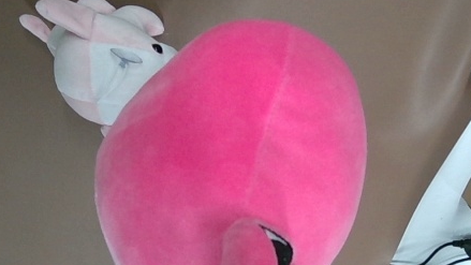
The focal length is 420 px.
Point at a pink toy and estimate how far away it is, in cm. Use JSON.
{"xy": [243, 137], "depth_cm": 16.2}
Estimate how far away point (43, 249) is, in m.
0.658
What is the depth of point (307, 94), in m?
0.176
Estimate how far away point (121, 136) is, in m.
0.178
